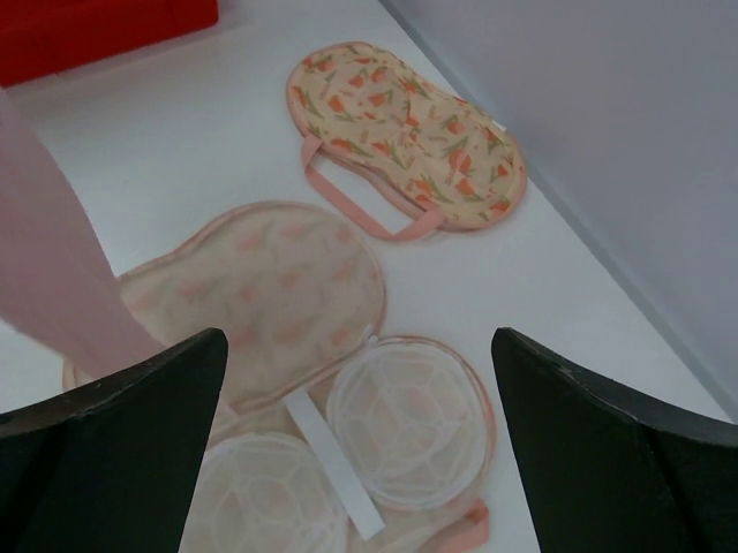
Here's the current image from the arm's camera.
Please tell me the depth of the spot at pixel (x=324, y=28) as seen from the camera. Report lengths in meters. 0.615
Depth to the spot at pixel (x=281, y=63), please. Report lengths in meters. 0.576
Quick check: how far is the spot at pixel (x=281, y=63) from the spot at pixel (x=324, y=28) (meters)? 0.093
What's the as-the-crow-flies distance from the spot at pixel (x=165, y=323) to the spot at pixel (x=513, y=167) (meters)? 0.437
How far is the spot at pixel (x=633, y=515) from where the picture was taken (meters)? 0.073
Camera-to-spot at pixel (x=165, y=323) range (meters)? 0.421
